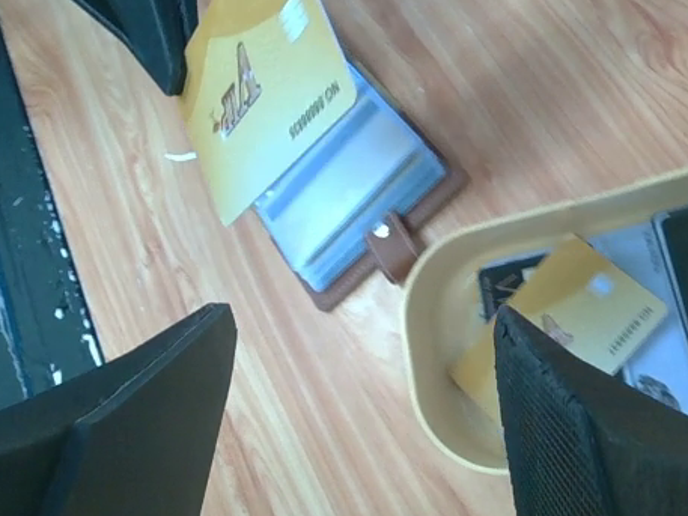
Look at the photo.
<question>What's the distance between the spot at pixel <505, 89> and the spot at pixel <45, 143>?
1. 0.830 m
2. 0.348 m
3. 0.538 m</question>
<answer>2</answer>
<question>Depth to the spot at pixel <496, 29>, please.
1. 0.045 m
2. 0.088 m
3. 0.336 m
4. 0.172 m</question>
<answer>3</answer>
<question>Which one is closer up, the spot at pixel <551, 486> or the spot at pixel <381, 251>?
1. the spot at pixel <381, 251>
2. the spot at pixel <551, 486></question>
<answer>2</answer>
